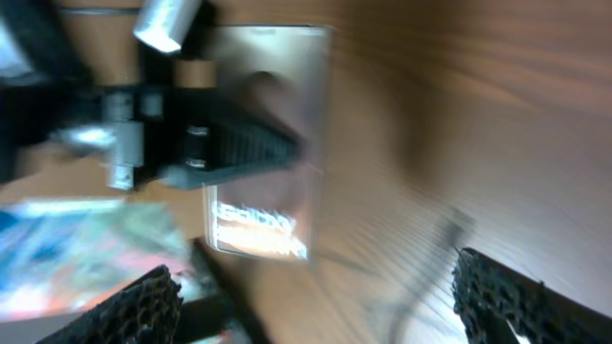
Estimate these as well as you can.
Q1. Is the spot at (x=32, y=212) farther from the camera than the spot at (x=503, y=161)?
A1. Yes.

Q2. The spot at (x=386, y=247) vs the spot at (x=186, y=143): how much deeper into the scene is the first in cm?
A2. The spot at (x=386, y=247) is farther by 10.3cm.

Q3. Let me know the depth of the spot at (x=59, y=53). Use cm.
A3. Roughly 19.5cm.

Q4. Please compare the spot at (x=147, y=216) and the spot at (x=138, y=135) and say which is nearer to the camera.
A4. The spot at (x=138, y=135) is closest.

